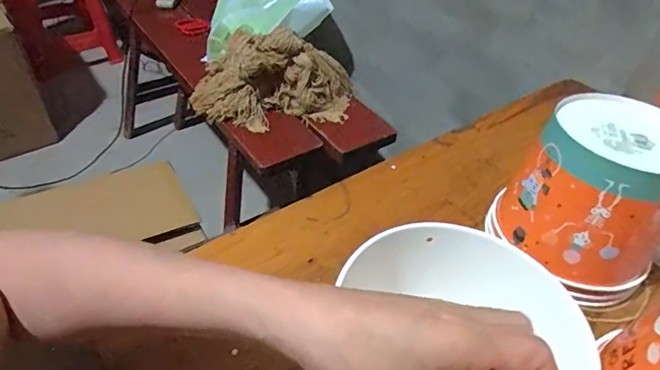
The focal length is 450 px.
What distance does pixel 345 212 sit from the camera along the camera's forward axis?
0.544 metres

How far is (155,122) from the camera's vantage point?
5.817 feet

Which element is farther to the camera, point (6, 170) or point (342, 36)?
point (6, 170)

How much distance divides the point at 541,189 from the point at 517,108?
32.6 centimetres

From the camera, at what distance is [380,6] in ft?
3.730

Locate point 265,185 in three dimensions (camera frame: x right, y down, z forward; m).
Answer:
(-0.141, 0.002, 0.964)

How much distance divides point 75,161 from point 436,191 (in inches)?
60.64

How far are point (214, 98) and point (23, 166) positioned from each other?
41.44 inches

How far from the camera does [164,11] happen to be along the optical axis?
1385 mm

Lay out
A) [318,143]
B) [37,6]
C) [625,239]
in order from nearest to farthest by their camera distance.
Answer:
[625,239], [318,143], [37,6]

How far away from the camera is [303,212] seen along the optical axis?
528 mm

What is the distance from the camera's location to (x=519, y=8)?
913 mm

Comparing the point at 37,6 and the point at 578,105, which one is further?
the point at 37,6

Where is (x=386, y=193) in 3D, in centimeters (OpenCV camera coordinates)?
(7.1, 1.1, 56.9)

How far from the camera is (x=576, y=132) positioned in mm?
424

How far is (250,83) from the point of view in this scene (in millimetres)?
963

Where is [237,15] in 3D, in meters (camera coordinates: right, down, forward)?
(-0.239, -0.437, 1.145)

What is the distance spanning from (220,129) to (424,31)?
0.533 meters

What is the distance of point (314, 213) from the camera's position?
529 mm

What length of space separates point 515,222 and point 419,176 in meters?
0.151

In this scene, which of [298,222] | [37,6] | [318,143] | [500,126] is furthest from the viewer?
[37,6]

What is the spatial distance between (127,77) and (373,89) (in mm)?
763
